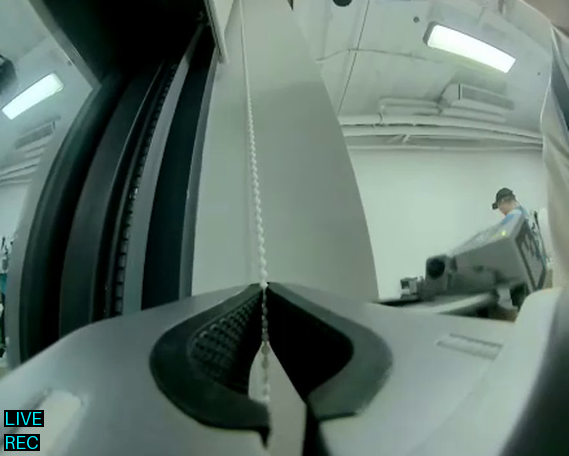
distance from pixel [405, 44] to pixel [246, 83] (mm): 1724
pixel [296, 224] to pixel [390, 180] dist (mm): 2144
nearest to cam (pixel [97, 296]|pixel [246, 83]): pixel [97, 296]
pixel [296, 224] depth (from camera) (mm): 246
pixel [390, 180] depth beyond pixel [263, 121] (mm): 1701
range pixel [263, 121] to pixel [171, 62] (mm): 187
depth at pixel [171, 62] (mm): 213
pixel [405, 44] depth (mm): 1022
